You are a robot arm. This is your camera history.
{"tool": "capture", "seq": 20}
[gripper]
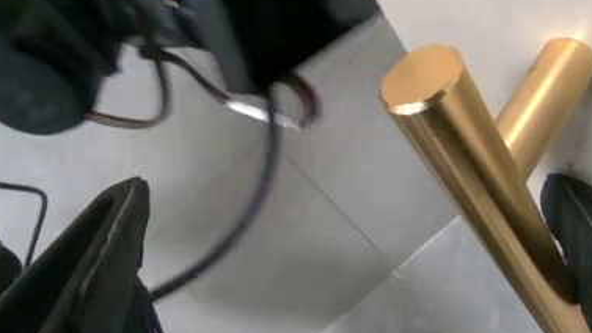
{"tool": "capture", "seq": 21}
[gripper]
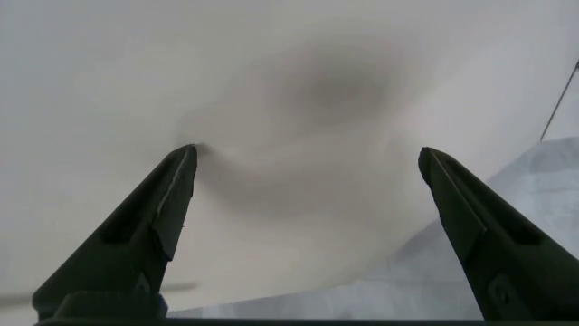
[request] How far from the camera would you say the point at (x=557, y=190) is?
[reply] Roughly 51.7 centimeters.
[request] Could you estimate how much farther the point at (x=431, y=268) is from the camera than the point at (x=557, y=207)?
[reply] That's about 9.3 centimeters.
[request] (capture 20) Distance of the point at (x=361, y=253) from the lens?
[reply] I'd estimate 83.2 centimeters.
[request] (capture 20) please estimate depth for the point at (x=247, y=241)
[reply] Looks like 74.8 centimeters.
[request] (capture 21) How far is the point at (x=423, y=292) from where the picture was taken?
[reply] Around 59.0 centimeters.
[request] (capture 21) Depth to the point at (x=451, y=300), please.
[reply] Maybe 55.9 centimeters.
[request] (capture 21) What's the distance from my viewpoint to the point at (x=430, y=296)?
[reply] 58.1 centimeters or so.
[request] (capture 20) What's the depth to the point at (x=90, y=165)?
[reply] Somewhere near 60.9 centimeters.
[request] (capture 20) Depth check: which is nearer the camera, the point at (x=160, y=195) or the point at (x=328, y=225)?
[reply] Going with the point at (x=160, y=195).
